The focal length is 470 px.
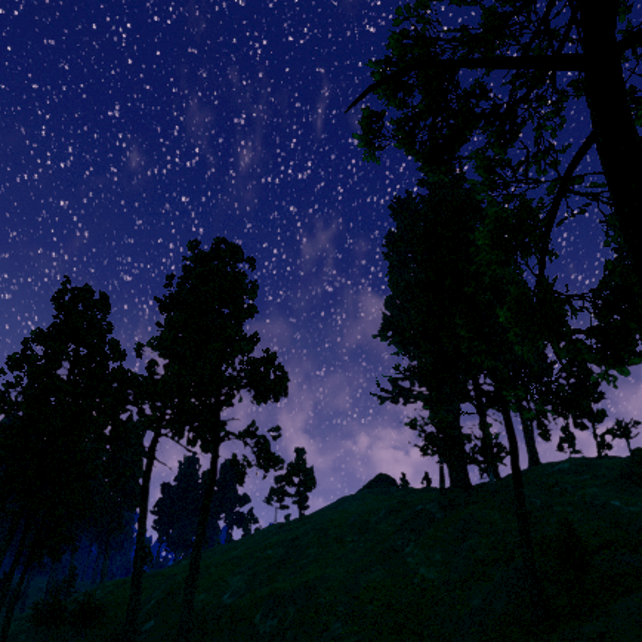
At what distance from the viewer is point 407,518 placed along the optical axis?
146ft

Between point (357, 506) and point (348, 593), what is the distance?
28.7m

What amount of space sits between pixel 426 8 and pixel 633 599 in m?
21.0

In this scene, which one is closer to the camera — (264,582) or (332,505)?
(264,582)

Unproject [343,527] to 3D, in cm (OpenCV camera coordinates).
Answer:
(267, 2379, 5155)

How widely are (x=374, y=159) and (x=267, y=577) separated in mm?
42848

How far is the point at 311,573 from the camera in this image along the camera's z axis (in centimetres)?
4077

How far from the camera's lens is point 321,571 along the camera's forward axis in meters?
40.0

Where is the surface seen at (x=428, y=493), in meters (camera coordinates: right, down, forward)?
(14.67, 23.83, 61.74)

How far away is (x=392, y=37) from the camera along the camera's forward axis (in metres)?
8.82

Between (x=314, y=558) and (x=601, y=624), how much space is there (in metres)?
32.6

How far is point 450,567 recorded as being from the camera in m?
33.6

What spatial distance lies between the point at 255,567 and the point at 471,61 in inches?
1957

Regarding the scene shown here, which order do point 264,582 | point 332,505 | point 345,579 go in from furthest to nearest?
1. point 332,505
2. point 264,582
3. point 345,579

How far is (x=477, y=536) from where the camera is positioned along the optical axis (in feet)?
118

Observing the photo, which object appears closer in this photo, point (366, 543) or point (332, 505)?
point (366, 543)

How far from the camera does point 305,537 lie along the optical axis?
167 feet

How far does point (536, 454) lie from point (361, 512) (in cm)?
2957

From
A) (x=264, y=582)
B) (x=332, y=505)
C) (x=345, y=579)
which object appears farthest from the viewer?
(x=332, y=505)

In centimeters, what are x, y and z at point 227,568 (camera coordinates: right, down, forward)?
(-1002, 2685, 4854)

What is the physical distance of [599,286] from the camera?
665cm

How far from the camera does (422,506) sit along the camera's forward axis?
150 feet
